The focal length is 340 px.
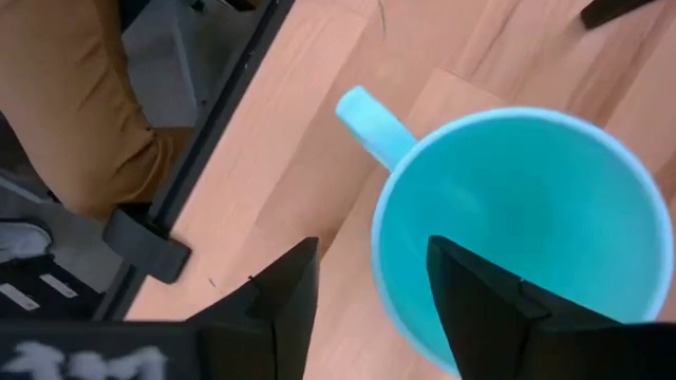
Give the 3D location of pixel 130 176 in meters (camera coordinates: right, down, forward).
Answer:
(-0.291, -0.023, 0.472)

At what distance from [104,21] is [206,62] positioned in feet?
1.797

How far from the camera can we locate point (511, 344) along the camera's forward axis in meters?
0.062

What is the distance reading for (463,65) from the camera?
191 millimetres

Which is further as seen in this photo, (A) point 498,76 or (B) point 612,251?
(A) point 498,76

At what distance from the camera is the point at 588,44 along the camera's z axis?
0.594 feet

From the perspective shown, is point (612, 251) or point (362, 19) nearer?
point (612, 251)

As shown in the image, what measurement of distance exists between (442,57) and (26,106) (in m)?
0.517

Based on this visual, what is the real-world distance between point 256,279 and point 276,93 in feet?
0.511

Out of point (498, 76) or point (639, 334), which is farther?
point (498, 76)

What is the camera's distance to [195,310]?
21.4cm

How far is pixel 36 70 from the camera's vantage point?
43.3 cm

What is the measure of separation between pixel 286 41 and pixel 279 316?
184mm

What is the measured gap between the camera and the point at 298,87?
20.4 cm

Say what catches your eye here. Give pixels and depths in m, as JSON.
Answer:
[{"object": "cyan handled mug", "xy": [519, 228], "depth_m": 0.153}]

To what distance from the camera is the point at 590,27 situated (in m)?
0.180

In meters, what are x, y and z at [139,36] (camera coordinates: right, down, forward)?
(-0.601, -0.473, 1.019)

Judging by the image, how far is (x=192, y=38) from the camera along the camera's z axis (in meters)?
1.016
